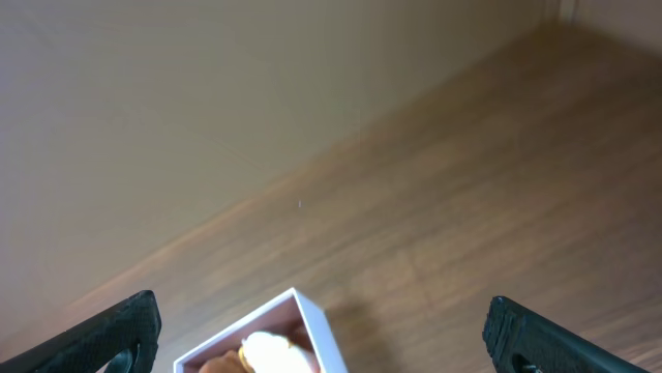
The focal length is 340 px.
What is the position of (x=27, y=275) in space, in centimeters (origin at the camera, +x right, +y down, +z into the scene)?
(-61.9, 18.5, 68.5)

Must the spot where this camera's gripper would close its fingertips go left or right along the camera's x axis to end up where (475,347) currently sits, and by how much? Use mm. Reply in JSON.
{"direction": "right", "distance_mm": 171}

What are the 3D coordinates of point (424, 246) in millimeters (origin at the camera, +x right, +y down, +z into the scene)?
(141, 89, 489)

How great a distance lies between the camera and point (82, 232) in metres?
0.66

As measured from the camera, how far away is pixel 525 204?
462mm

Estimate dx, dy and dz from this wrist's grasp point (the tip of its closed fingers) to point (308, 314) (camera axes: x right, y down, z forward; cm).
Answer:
(-2.4, 12.5, 32.0)

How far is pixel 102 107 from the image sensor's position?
0.52m

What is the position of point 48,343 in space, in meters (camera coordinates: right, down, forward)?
(-0.053, 0.030, 0.063)

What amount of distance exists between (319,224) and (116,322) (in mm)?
526

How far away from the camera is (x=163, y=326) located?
0.60m

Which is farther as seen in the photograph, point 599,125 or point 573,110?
point 573,110

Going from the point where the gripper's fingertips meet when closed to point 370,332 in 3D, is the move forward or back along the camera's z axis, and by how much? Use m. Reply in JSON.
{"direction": "forward", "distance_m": 0.352}

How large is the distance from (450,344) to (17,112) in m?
0.68

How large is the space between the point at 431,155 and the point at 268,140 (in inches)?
12.02

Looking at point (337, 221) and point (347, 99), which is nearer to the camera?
point (337, 221)

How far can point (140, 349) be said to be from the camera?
0.08m

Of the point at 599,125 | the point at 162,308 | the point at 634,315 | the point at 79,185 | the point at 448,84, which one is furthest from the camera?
the point at 448,84

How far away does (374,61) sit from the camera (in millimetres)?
609

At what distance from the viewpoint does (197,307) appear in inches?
23.61

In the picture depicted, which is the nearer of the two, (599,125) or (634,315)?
(634,315)

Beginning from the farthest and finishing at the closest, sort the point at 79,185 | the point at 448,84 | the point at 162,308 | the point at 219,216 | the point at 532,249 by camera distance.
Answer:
1. the point at 219,216
2. the point at 448,84
3. the point at 162,308
4. the point at 79,185
5. the point at 532,249

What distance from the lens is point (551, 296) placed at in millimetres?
384

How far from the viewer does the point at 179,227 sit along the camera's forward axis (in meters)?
0.72

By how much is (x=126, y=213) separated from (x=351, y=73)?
51.6 cm

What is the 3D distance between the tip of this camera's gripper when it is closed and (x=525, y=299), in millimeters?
392

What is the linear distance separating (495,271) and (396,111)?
0.38m

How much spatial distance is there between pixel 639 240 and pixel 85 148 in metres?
0.79
